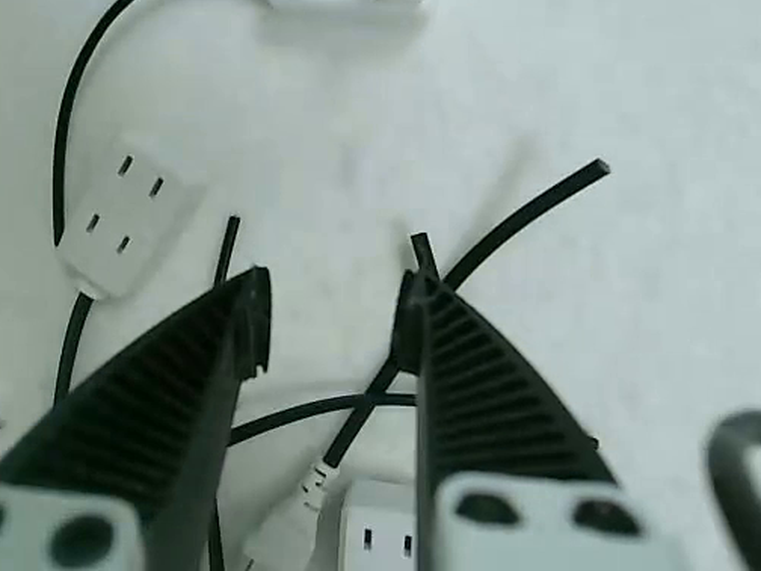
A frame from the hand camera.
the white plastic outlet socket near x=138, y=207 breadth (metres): 0.031
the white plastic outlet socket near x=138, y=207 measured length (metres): 0.046
